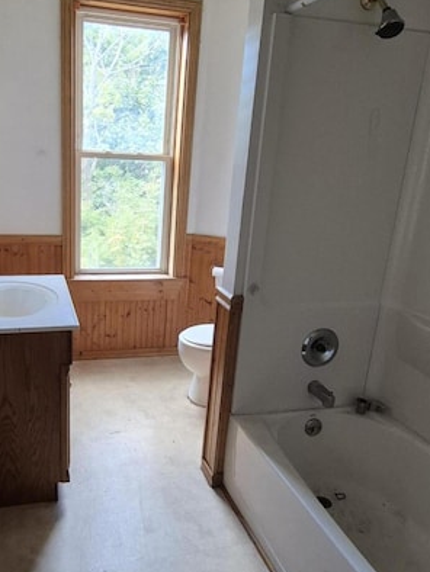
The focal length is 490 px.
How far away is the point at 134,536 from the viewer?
188cm

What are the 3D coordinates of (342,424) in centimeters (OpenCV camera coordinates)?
(53, 61, 221)

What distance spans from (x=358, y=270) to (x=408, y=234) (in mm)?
240

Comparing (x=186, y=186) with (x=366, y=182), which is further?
(x=186, y=186)

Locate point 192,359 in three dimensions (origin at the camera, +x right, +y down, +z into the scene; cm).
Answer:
(-15, 44, 286)

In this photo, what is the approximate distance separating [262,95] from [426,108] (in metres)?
0.67

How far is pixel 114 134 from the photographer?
327 cm

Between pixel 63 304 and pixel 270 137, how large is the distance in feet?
3.48

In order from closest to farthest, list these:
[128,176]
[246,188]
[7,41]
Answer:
[246,188]
[7,41]
[128,176]

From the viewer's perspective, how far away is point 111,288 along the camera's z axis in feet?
11.0

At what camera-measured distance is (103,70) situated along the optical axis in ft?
10.4

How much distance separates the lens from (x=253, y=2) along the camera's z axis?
6.11ft

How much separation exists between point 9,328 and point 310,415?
1.31 m

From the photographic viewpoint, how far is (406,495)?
81.7 inches

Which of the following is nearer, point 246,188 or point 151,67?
point 246,188

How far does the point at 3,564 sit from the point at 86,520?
0.37 m

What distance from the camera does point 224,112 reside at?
3351mm

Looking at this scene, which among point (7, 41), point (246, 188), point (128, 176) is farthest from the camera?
point (128, 176)

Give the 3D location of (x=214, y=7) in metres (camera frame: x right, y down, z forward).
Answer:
(-0.04, -1.74, 3.27)

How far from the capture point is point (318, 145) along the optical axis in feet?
6.49

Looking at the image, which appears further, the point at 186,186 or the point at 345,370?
the point at 186,186

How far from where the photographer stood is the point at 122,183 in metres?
3.37

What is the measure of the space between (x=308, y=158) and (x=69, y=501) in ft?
5.67
